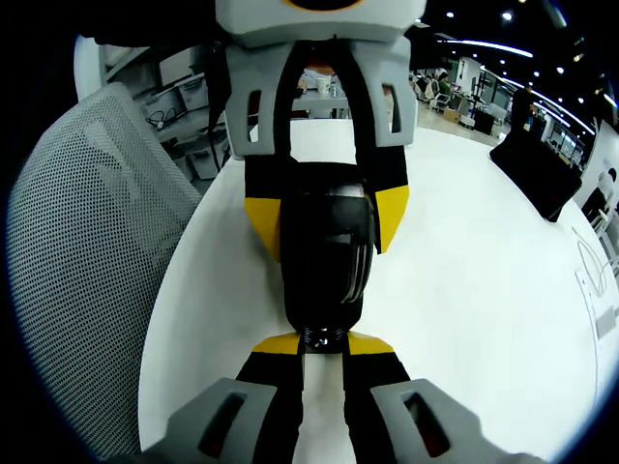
The depth of the black tape measure at pixel (324, 242) is 85 mm.
The camera depth at the surface at (425, 105) is 3664 mm.
The distance of the black tape measure at pixel (324, 242) from the surface at (350, 210) is about 18 mm.
The extra depth of the surface at (329, 353) over the surface at (408, 120) is 23 mm.
Measured from the camera, the surface at (270, 109) is 84 mm away.
The surface at (399, 206) appears at a camera distance of 110 mm.
